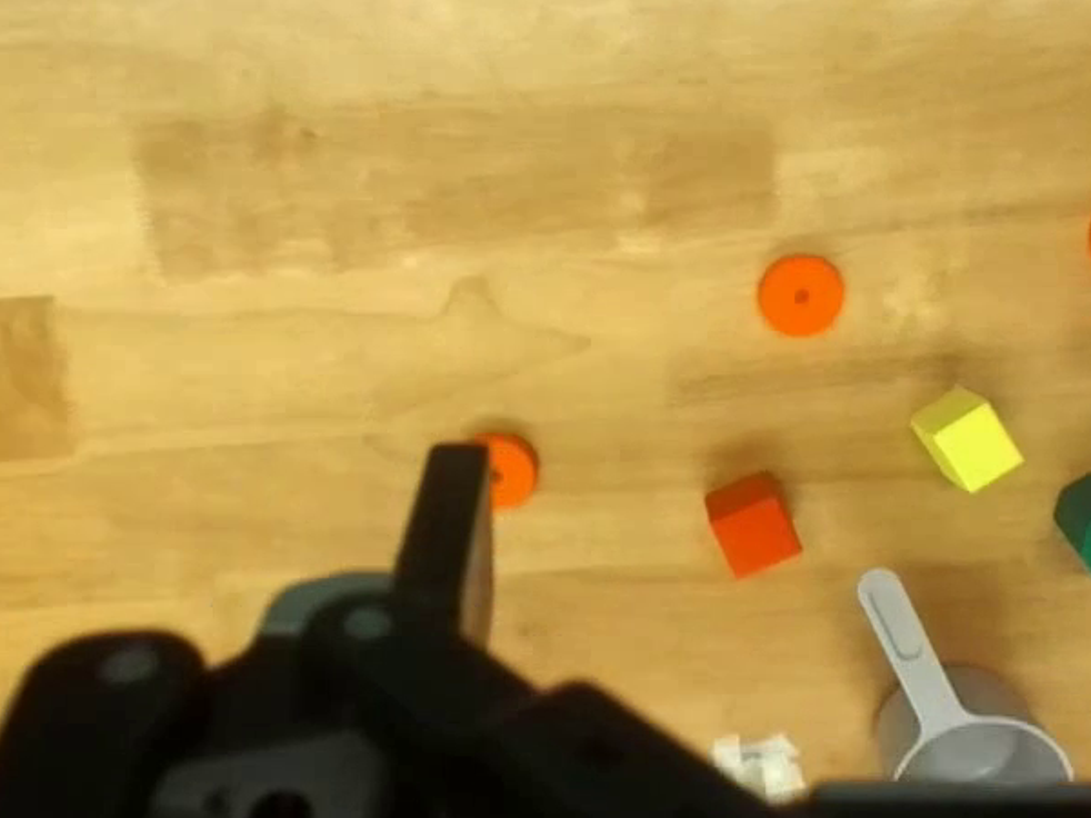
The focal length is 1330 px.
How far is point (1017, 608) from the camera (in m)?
0.642
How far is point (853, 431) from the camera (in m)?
0.609
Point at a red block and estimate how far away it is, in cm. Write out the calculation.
Position in the image: (757, 537)
Endpoints: (736, 482), (769, 565)
Span in pixels = sqrt((769 - 736)^2 + (565 - 482)^2) = 89 px
Physical span ≈ 3.9 cm
Distance = focal length * physical span / span in pixels = 1330 * 3.9 / 89 = 58.3 cm
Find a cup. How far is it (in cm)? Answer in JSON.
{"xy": [959, 733], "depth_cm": 63.6}
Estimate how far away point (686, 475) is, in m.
0.614
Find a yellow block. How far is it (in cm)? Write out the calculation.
Position in the image: (959, 428)
Endpoints: (940, 399), (992, 480)
Span in pixels = sqrt((992 - 940)^2 + (480 - 399)^2) = 96 px
Physical span ≈ 4.2 cm
Distance = focal length * physical span / span in pixels = 1330 * 4.2 / 96 = 58.2 cm
